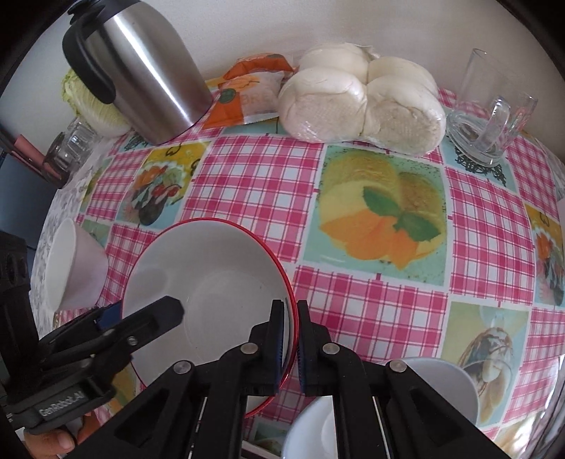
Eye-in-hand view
Prompt: In this photo, does the spot at pixel (220, 306) lie less than 0.4 m from the point the shot was taken from? Return a boolean.
Response: True

Prompt: Say how far the spot at pixel (220, 306) is from the spot at pixel (418, 283).
Response: 0.150 m

Prompt: From the camera, how far is the spot at pixel (323, 120)?
Response: 0.157 m

Prompt: what's the real distance the spot at pixel (125, 308) to the spot at pixel (323, 120)
Response: 0.206 m

